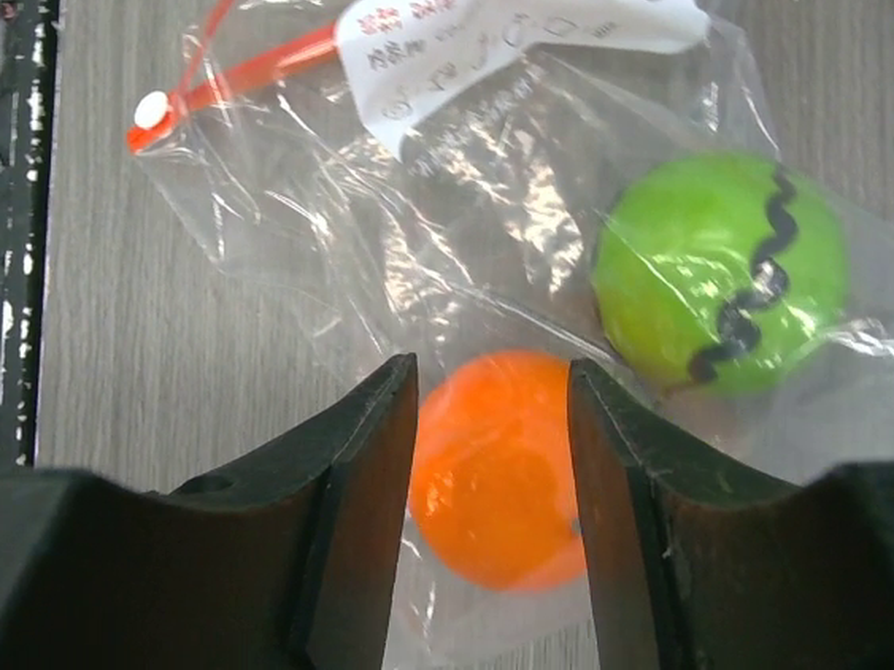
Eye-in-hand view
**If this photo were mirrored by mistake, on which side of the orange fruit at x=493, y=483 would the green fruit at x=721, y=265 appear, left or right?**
left

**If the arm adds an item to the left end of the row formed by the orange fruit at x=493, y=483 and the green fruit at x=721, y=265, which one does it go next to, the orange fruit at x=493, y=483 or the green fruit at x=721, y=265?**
the orange fruit

